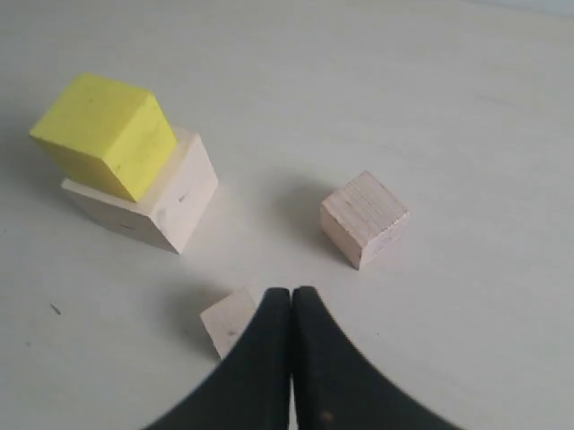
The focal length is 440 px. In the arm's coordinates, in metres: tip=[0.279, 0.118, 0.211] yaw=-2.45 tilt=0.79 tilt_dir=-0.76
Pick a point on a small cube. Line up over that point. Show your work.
Small cube: pixel (363, 217)
Spot straight below the gripper: (317, 371)
Offset right in the image ≈ 0.038 m
Offset up in the image ≈ 0.107 m
Image right, in the arm's axes = (cos(yaw), sin(yaw)) = (cos(-2.45), sin(-2.45)) = (-0.770, -0.638)
Image up, in the arm's axes = (-sin(yaw), cos(yaw)) = (0.638, -0.770)
Move = offset right × image right + offset up × image up = 0.038 × (-0.770, -0.638) + 0.107 × (0.638, -0.770) = (0.039, -0.107) m
Goal = tip + move = (0.279, 0.118) + (0.039, -0.107) = (0.318, 0.011) m
Length of the move = √(0.039² + (-0.107)²) = 0.114 m
Lined up to begin with (within 0.02 m)? 0.114 ≥ 0.02, so no
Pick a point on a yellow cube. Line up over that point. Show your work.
Yellow cube: pixel (106, 132)
Spot straight below the gripper: (317, 371)
Offset right in the image ≈ -0.129 m
Offset up in the image ≈ 0.137 m
Image right, in the arm's axes = (cos(yaw), sin(yaw)) = (cos(-2.45), sin(-2.45)) = (-0.770, -0.638)
Image up, in the arm's axes = (-sin(yaw), cos(yaw)) = (0.638, -0.770)
Move = offset right × image right + offset up × image up = -0.129 × (-0.770, -0.638) + 0.137 × (0.638, -0.770) = (0.187, -0.023) m
Goal = tip + move = (0.279, 0.118) + (0.187, -0.023) = (0.466, 0.095) m
Length of the move = √(0.187² + (-0.023)²) = 0.188 m
Lined up to begin with (within 0.02 m)? 0.188 ≥ 0.02, so no
